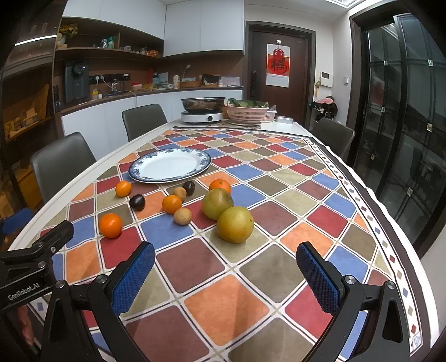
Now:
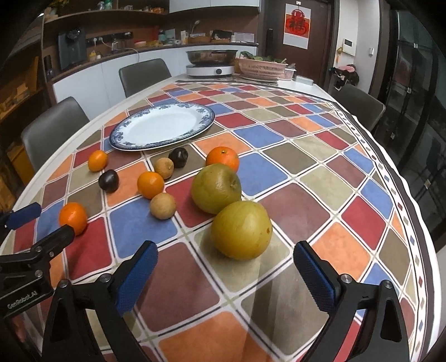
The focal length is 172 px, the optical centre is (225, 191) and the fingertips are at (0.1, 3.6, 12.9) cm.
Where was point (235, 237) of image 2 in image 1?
[231, 223]
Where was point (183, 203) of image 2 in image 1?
[196, 215]
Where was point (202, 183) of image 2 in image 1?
[209, 199]
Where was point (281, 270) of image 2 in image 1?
[263, 249]
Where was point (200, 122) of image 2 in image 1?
[200, 163]
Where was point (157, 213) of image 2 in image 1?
[179, 220]
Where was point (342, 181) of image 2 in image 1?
[308, 197]
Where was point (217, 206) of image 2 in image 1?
[219, 212]
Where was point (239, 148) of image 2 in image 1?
[230, 181]
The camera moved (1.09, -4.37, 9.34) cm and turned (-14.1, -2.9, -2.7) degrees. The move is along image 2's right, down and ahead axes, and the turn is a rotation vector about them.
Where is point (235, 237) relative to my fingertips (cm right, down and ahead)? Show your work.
Match in image 1: (231, 223)
Lens distortion: small
Without the rotation = (231, 223) rotated by (14.1, 2.9, 2.7) degrees = (239, 181)
Disparity in y = 181 - 237 = -56 px
Pixels from centre = 181 - 191 = -10 px
Depth = (focal length * move down - pixels from centre * move ahead) / disparity = (172 * (-4.37) - (-10) * 9.34) / (-56) = (-751.64 - (-93.4)) / (-56) = -658.24 / (-56) = 11.8 cm
Right of the camera = (x - centre x) * depth / focal length = (235 - 225) * 11.8 / 172 = 0.7 cm
Down from the camera = (y - centre y) * depth / focal length = (237 - 191) * 11.8 / 172 = 3.2 cm
Offset = (right, down, depth) - fingertips = (0.7, 3.2, 11.8) - (0.1, 3.6, 12.9) = (0.6, -0.4, -1.1) cm
If I closed now, would that point be between the fingertips? yes
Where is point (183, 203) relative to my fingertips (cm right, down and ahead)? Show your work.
Match in image 1: (196, 215)
Lens distortion: small
Without the rotation = (196, 215) rotated by (14.1, 2.9, 2.7) degrees = (205, 171)
Disparity in y = 171 - 203 = -32 px
Pixels from centre = 171 - 191 = -20 px
Depth = (focal length * move down - pixels from centre * move ahead) / disparity = (172 * (-4.37) - (-20) * 9.34) / (-32) = (-751.64 - (-186.8)) / (-32) = -564.84 / (-32) = 17.7 cm
Right of the camera = (x - centre x) * depth / focal length = (183 - 225) * 17.7 / 172 = -4.3 cm
Down from the camera = (y - centre y) * depth / focal length = (203 - 191) * 17.7 / 172 = 1.2 cm
Offset = (right, down, depth) - fingertips = (-4.3, 1.2, 17.7) - (0.1, 3.6, 12.9) = (-4.4, -2.4, 4.8) cm
If I closed now, would that point be between the fingertips? no
